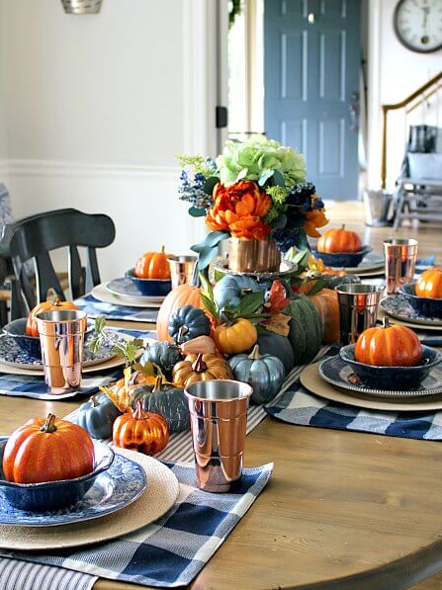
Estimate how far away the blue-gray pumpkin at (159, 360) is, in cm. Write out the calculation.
Edges: (147, 345), (177, 363)
True size ≈ 5.8 cm
Size in the image = √((177 − 147)² + (363 − 345)²) = 35 px
Focal length ≈ 980 px
Depth = focal length × true size ÷ size in the image = 980 × 5.8 ÷ 35 = 162.4 cm
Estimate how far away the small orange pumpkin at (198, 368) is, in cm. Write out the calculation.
Edges: (172, 375), (228, 364)
True size ≈ 9.3 cm
Size in the image = √((228 − 172)² + (375 − 364)²) = 57 px
Depth = focal length × true size ÷ size in the image = 980 × 9.3 ÷ 57 = 159.9 cm
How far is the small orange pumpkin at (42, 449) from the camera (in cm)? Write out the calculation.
Edges: (4, 449), (94, 449)
True size ≈ 11.0 cm
Size in the image = 94 − 4 = 90 px
Depth = focal length × true size ÷ size in the image = 980 × 11.0 ÷ 90 = 119.8 cm
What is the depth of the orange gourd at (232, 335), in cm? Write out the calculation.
Edges: (213, 337), (257, 337)
True size ≈ 7.6 cm
Size in the image = 257 − 213 = 44 px
Depth = focal length × true size ÷ size in the image = 980 × 7.6 ÷ 44 = 169.3 cm
